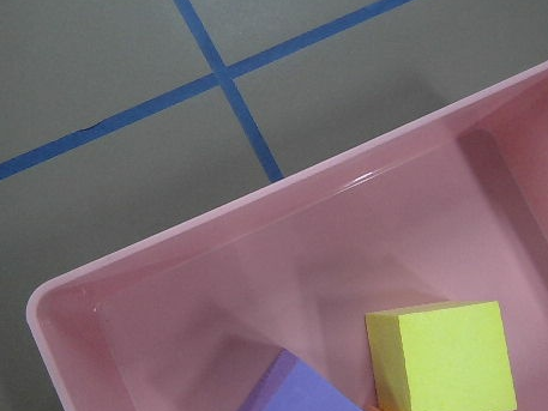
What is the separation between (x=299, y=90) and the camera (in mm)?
394

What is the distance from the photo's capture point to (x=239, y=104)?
38.7cm

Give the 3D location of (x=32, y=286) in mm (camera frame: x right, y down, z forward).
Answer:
(-150, 51, 351)

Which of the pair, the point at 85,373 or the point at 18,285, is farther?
the point at 18,285

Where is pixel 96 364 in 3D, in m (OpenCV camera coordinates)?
(-0.098, 0.088, 0.313)

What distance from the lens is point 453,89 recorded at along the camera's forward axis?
410 millimetres

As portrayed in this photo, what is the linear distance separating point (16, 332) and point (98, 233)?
76 mm

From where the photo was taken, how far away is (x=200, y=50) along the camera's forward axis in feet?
1.27

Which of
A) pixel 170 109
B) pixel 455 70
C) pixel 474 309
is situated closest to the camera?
pixel 474 309

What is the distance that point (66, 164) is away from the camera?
1.198 feet

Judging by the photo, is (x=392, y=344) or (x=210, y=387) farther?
(x=210, y=387)

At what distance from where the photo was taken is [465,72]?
413 millimetres

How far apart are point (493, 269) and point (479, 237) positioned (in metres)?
0.02

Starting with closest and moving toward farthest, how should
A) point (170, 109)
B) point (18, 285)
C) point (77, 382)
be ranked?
point (77, 382)
point (18, 285)
point (170, 109)

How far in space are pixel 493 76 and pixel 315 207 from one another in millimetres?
174

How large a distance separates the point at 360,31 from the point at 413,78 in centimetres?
5.2

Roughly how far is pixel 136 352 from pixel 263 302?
85mm

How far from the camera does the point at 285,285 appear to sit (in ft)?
1.21

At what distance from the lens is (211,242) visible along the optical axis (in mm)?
343

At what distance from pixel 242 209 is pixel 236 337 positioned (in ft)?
0.36

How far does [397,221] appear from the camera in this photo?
0.39 metres

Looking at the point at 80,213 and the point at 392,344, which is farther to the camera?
the point at 80,213

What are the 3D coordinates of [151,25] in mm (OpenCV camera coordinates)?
(-85, -126, 387)
